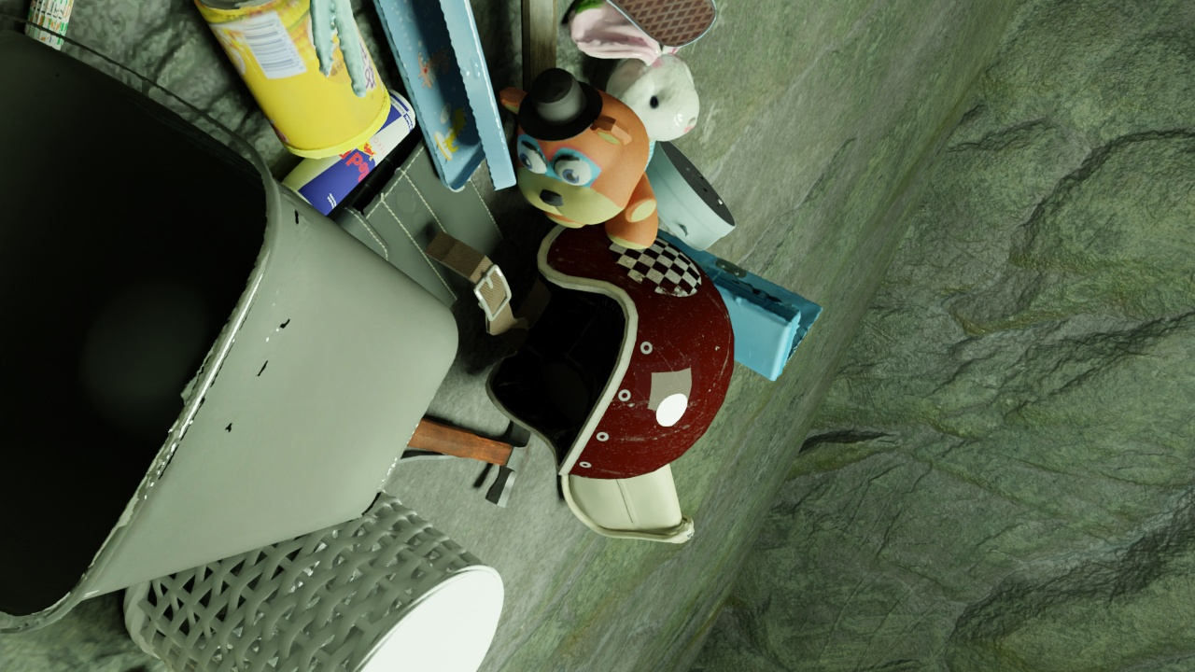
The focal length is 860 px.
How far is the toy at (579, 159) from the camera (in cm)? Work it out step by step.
Edges: (567, 71), (567, 227)
Physical size ≈ 11.4 cm
Size in the image = 227 - 71 = 156 px
Depth = focal length · physical size / size in the image = 860 · 11.4 / 156 = 62.8 cm
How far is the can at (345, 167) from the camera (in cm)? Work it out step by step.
Edges: (404, 97), (304, 199)
Physical size ≈ 9.0 cm
Size in the image = √((404 - 304)² + (199 - 97)²) = 143 px
Depth = focal length · physical size / size in the image = 860 · 9.0 / 143 = 54.1 cm
